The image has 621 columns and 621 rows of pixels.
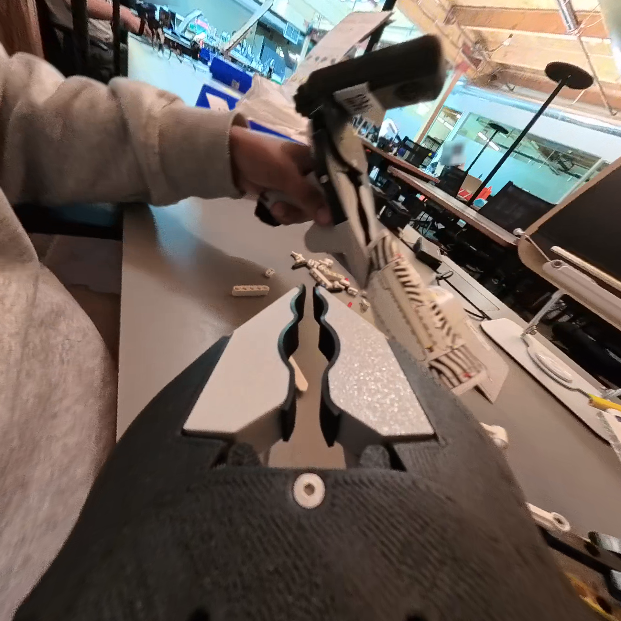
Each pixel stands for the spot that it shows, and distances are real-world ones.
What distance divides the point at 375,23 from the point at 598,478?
141.7 cm

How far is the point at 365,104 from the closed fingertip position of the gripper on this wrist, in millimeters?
182

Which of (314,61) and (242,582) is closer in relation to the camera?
(242,582)

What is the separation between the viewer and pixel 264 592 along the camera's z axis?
0.04 meters

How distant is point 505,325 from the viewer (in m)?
0.51

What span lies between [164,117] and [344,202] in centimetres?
18.0

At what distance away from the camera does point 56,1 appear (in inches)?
51.07

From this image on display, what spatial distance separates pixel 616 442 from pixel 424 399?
224 millimetres

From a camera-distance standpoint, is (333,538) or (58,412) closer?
(333,538)

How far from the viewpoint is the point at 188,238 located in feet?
0.97

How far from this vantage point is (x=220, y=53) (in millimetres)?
1783

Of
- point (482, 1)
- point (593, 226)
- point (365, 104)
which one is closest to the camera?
point (365, 104)

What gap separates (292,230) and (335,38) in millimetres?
1174

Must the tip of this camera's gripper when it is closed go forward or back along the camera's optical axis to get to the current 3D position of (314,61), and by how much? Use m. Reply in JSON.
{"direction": "forward", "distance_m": 0.927}

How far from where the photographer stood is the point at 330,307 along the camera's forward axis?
0.367ft

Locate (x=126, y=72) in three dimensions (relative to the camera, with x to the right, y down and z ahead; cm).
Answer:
(-86.2, -111.1, 121.9)

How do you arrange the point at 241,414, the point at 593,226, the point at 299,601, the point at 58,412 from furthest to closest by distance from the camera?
the point at 593,226
the point at 58,412
the point at 241,414
the point at 299,601

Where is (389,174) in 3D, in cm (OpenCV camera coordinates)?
(74.1, -128.2, 245.0)

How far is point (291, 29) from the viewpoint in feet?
14.93

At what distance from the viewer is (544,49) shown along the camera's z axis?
436.5 cm

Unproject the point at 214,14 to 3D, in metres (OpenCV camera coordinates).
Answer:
(-1.459, -4.494, 3.950)

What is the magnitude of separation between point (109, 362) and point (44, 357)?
0.04m

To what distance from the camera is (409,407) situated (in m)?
0.07

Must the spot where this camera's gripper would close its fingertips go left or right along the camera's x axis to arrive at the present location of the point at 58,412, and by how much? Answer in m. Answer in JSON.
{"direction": "left", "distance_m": 0.121}

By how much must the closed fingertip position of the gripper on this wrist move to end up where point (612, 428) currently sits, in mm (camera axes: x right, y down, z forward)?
(221, 101, 38)

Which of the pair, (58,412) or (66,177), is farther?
(66,177)

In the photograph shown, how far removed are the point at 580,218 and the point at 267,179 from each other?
442 millimetres
